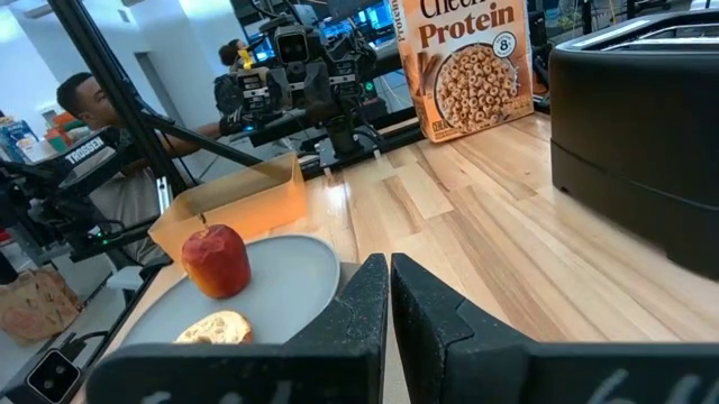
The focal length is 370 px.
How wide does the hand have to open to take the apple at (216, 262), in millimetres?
71 millimetres
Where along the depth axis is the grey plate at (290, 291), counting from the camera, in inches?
16.4 inches
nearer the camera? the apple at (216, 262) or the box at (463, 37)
the apple
